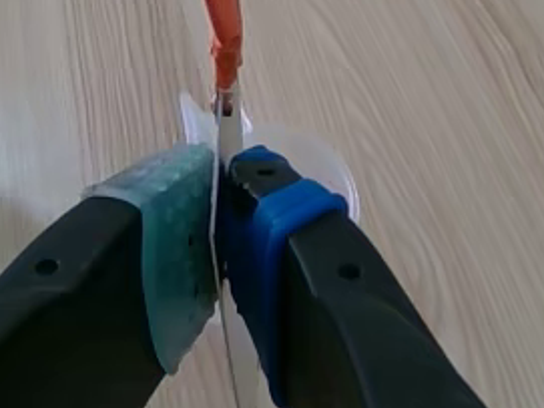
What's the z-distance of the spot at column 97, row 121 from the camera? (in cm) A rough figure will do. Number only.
49
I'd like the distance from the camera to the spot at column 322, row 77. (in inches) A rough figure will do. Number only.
19
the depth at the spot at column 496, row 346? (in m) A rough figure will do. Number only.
0.37
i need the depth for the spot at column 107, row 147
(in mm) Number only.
477
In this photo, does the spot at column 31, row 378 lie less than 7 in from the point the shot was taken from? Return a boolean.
true
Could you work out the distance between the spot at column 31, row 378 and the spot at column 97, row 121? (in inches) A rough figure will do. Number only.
17
